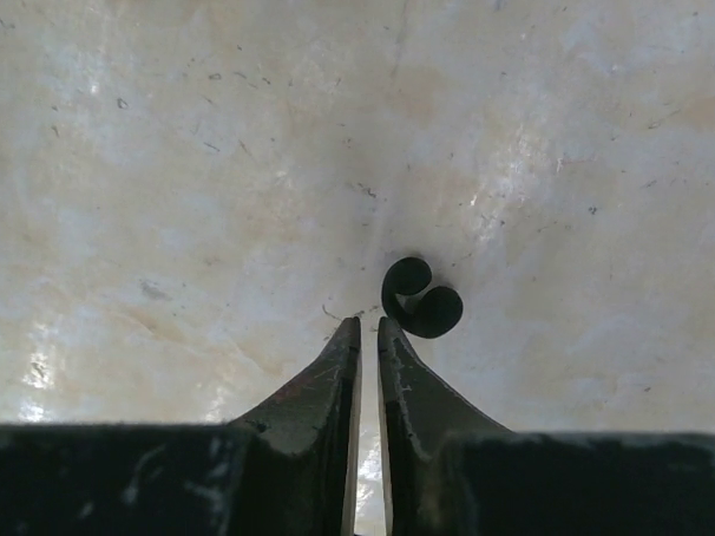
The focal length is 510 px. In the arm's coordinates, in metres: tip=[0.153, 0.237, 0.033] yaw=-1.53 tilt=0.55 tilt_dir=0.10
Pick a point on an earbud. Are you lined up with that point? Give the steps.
Earbud: pixel (433, 316)
Spot straight below the gripper: (373, 299)
Gap right in the picture ~ 0.019 m
Gap up in the picture ~ -0.001 m
Picture right, in the arm's axes = (cos(yaw), sin(yaw)) = (cos(-1.53), sin(-1.53)) = (0.041, -0.999)
Picture up, in the arm's axes = (-sin(yaw), cos(yaw)) = (0.999, 0.041)
Move = gap right * picture right + gap up * picture up = 0.019 * (0.041, -0.999) + (-0.001) * (0.999, 0.041) = (0.000, -0.019) m
Goal = tip + move = (0.153, 0.237) + (0.000, -0.019) = (0.153, 0.218) m
Distance to move = sqrt(0.000**2 + (-0.019)**2) = 0.019 m
Lined up (within 0.02 m)? 0.019 < 0.02, so yes
